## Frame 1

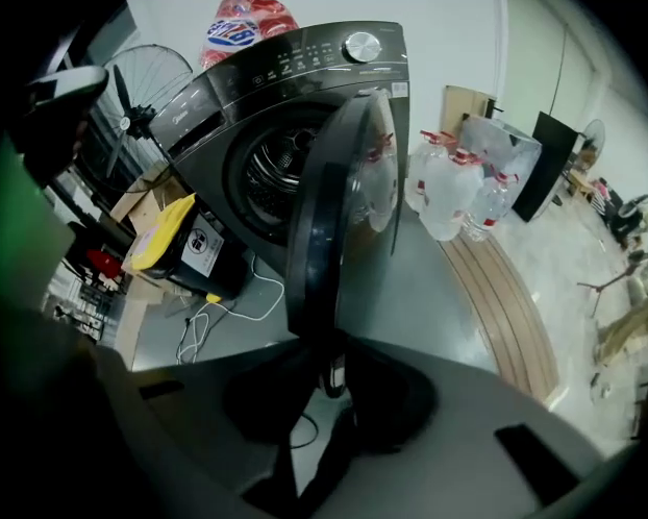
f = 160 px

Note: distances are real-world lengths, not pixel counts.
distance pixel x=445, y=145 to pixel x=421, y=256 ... 65.4 cm
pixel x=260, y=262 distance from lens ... 97.3 cm
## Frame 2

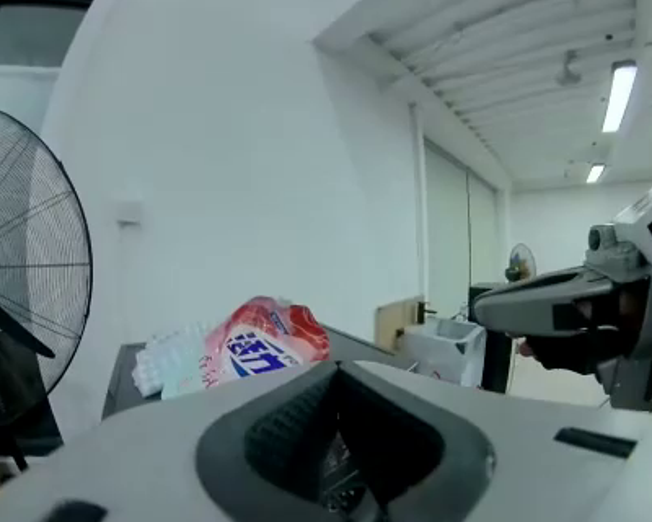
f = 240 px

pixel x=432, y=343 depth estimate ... 151.8 cm
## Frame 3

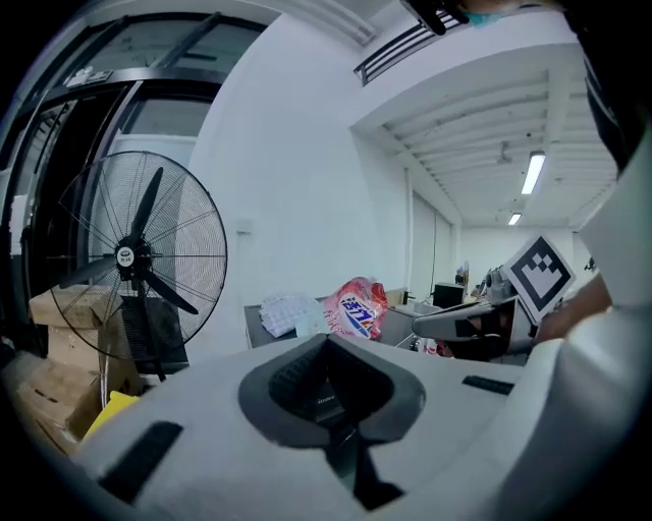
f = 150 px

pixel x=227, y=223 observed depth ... 77.2 cm
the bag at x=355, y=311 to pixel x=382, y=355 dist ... 32.2 cm
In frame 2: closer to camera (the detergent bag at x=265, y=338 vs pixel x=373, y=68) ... the detergent bag at x=265, y=338
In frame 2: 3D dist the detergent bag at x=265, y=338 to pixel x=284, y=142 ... 102.8 cm
